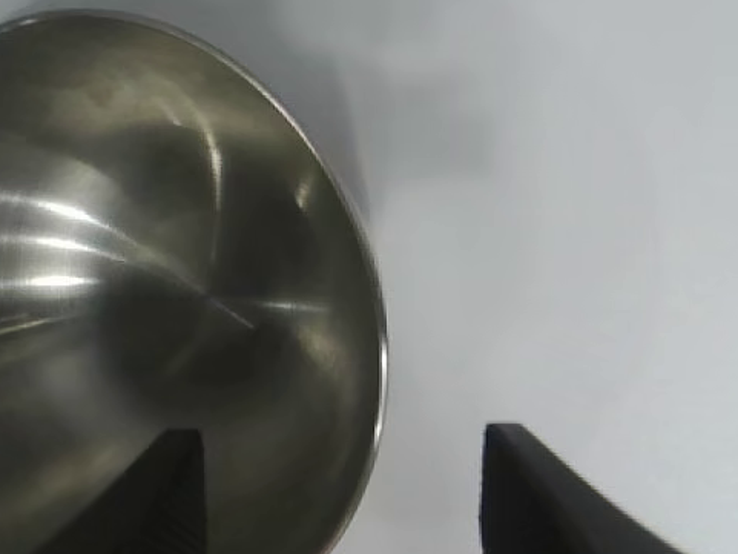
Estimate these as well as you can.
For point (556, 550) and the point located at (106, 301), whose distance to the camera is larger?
point located at (106, 301)
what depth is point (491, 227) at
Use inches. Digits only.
11.8
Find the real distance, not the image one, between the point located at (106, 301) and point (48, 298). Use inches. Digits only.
0.9
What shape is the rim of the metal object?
Round
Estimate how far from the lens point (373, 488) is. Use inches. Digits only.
12.4
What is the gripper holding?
Nothing that can be seen
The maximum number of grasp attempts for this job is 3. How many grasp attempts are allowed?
Up to 3 grasp attempts are allowed.
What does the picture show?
A shiny metal bowl, partly out of frame, sits on a pale surface with two dark gripper fingers at the bottom edge.
